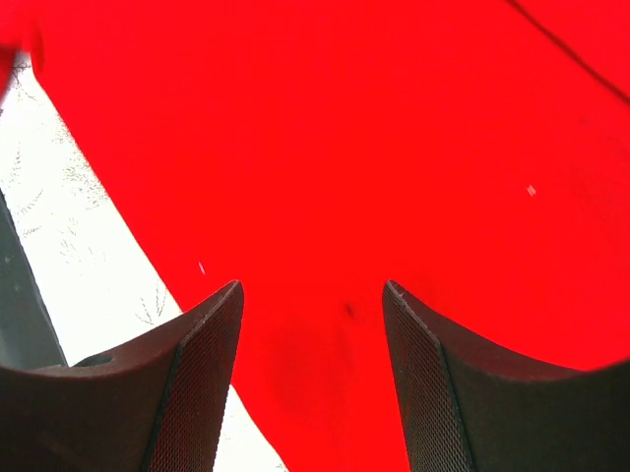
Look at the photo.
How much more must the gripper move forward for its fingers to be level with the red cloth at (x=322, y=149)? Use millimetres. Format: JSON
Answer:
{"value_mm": 101}
